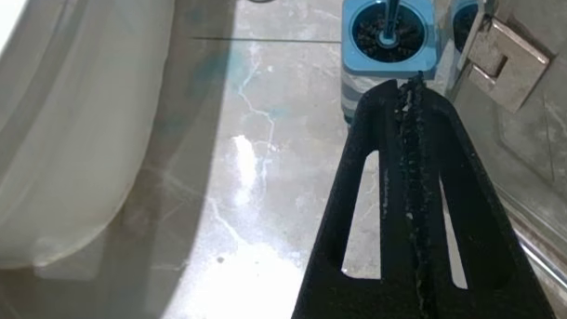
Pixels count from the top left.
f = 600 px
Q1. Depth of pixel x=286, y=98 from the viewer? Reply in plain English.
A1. 0.777 m from the camera.

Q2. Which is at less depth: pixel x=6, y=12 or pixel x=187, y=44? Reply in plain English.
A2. Pixel x=6, y=12 sits closer.

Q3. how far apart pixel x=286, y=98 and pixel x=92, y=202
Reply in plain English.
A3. Best guess: 0.266 m.

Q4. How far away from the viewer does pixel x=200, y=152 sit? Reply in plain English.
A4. Pixel x=200, y=152 sits about 0.758 m away.

